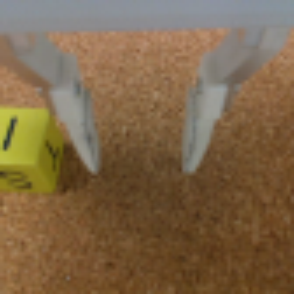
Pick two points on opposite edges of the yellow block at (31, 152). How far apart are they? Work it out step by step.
Actual size: about 4.3 cm
Edges: (31, 110), (31, 190)
Apparent size = 190 - 110 = 80 px
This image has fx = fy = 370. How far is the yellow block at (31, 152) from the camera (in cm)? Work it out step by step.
Distance = focal length * actual size / apparent size = 370 * 4.3 / 80 = 19.9 cm
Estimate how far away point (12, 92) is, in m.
0.246
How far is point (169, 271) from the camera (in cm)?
18.7
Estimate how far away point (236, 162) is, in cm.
21.7
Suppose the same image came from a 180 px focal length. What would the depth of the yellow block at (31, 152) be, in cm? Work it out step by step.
Distance = focal length * actual size / apparent size = 180 * 4.3 / 80 = 9.7 cm
